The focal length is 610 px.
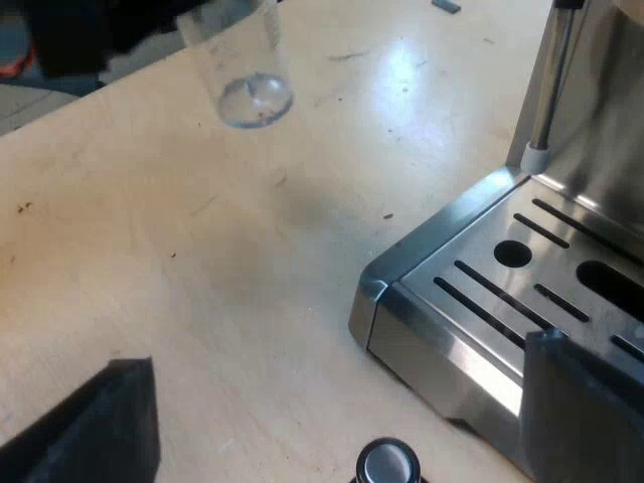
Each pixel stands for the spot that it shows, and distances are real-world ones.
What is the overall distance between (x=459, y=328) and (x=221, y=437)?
0.14 m

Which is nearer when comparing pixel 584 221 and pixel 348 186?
pixel 584 221

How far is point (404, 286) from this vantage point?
31.1 cm

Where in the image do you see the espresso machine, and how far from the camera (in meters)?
(483,302), 0.300 meters

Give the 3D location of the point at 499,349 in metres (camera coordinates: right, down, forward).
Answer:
(0.077, 0.045, 0.283)

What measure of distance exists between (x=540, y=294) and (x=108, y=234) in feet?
0.96

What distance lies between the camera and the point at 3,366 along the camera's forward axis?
0.37 meters

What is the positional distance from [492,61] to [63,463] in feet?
1.72

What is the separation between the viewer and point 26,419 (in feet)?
1.13

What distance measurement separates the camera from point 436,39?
0.56 meters

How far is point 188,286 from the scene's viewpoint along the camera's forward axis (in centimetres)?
39.7

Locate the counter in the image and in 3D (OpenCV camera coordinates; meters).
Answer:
(201, 282), at (-0.084, 0.019, 0.398)

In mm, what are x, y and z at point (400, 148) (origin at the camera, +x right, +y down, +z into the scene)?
(53, -80, 469)

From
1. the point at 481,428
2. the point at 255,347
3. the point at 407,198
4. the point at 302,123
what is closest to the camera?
the point at 481,428

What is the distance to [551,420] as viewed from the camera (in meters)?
0.10

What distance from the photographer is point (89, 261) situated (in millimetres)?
420

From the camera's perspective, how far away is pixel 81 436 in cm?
8.0

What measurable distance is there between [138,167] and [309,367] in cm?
23.3

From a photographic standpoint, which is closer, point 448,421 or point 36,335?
point 448,421
